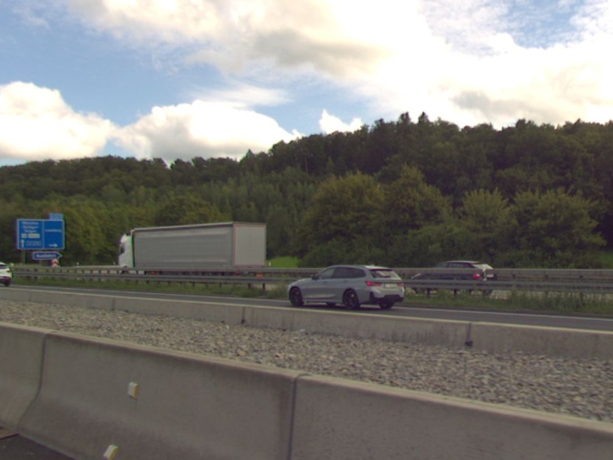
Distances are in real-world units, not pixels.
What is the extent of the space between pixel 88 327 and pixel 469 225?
1635 inches

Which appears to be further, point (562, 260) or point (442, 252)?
point (442, 252)

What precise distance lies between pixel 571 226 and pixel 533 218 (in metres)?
2.80

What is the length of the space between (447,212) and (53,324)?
46339mm

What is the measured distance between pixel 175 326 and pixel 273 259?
124ft

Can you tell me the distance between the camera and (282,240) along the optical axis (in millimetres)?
46828

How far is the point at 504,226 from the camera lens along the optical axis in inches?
1772

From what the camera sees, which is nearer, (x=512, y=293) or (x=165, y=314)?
(x=165, y=314)

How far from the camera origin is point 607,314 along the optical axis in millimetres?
19542

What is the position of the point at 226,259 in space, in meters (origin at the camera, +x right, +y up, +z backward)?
(-4.99, -1.91, -47.54)

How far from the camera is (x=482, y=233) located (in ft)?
159

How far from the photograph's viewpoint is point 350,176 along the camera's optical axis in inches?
2478

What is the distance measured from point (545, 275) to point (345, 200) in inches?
1457

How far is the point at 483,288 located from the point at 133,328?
17653mm

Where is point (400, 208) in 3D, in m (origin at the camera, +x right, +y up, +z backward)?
(7.15, 1.56, -52.54)

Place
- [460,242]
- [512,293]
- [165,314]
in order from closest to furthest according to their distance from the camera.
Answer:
[165,314] < [512,293] < [460,242]

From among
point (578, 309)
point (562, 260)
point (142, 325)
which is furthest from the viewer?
point (562, 260)

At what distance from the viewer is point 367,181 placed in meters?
60.7

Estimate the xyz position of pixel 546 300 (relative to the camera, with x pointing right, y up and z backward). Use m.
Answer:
(7.63, -2.20, -21.42)

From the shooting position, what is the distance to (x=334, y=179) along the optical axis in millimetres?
63430

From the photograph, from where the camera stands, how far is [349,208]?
59578 millimetres

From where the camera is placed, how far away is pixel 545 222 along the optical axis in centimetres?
4609

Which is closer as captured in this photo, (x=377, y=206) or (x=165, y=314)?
(x=165, y=314)
